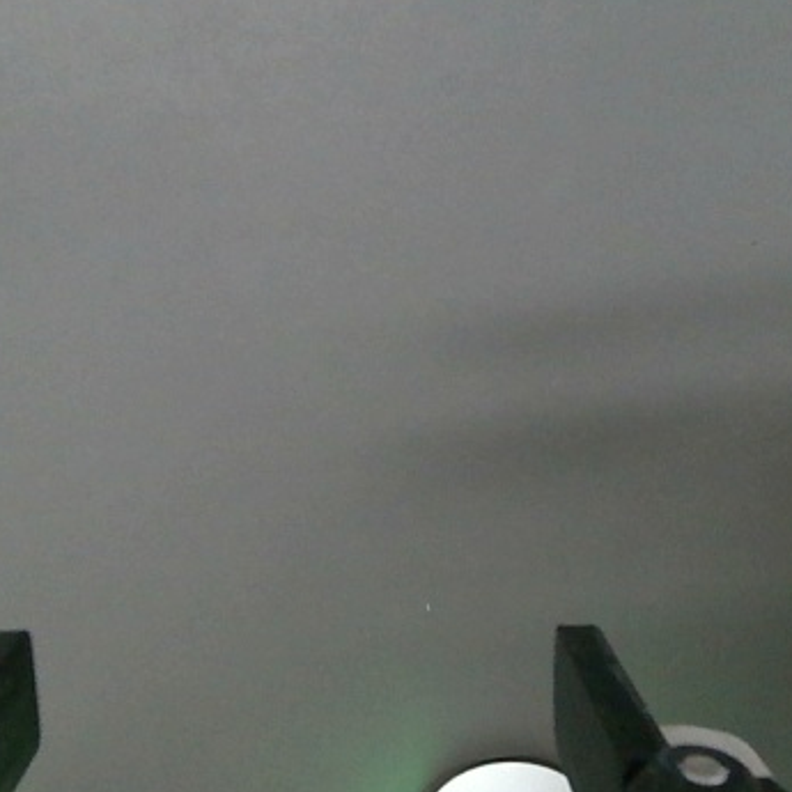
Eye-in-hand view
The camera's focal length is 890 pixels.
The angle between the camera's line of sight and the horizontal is 70°.
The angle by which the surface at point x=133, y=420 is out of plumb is 90°.
